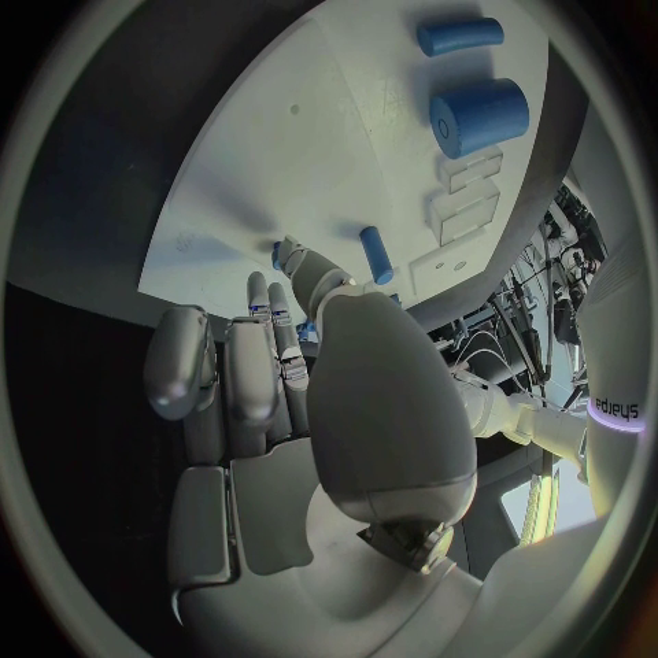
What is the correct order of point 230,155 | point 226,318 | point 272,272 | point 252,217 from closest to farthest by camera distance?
point 230,155 < point 252,217 < point 272,272 < point 226,318

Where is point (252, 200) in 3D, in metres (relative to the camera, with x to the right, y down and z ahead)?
(-0.048, -0.069, 0.107)

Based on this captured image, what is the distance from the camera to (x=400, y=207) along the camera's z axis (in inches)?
5.45

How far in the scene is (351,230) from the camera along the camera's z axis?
15.3 centimetres

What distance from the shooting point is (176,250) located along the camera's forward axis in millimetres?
123

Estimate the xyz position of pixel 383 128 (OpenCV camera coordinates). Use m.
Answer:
(0.036, -0.097, 0.082)

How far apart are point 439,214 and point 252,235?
159 mm

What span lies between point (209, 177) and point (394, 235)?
0.163 meters

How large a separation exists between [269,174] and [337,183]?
46 millimetres

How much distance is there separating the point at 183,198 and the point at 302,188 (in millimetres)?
80

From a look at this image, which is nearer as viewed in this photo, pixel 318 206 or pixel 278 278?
pixel 318 206

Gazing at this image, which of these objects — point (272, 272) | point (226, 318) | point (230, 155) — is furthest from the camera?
point (226, 318)

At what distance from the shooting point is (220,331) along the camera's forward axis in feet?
0.816

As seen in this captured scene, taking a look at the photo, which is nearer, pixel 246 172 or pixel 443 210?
pixel 246 172

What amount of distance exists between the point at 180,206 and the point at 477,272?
444 millimetres

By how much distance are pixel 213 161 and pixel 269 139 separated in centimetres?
3.4

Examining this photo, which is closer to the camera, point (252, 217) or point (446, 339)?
point (252, 217)

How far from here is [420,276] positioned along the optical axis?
0.238 metres

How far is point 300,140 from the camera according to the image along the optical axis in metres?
0.083

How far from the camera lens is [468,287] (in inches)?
13.91

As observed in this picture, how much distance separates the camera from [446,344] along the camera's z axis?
148.2 cm

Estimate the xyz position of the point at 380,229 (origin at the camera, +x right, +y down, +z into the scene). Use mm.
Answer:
(53, -74, 158)

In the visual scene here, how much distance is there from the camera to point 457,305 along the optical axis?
0.456 metres
